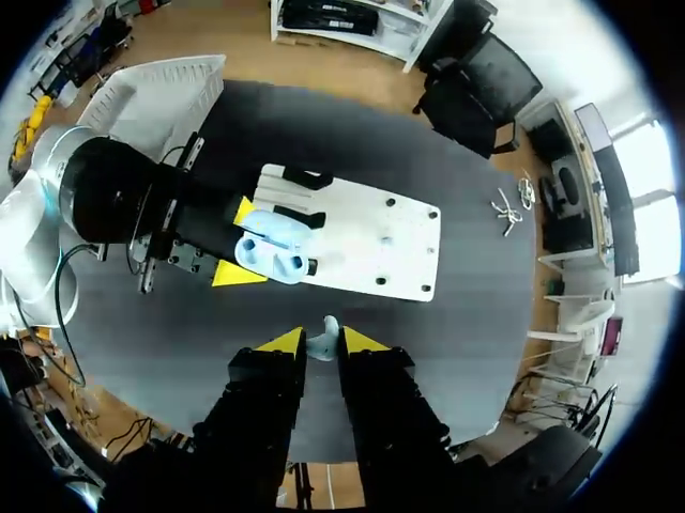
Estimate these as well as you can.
I want the one farther from the camera, point (475, 359) or the pale blue earbud case at (270, 249).
(a) the pale blue earbud case at (270, 249)
(b) point (475, 359)
b
When you look at this photo, can you tell me which of the two, point (153, 350) or point (301, 84), is positioned farther away from the camera that took it?
(a) point (153, 350)
(b) point (301, 84)
b
camera to point (321, 208) distance pls
(a) 15.7 cm
(b) 31.8 cm
b
Can you measure point (153, 350) to the pale blue earbud case at (270, 249)?
(a) 30.9 cm
(b) 56.7 cm
(c) 16.8 cm
a
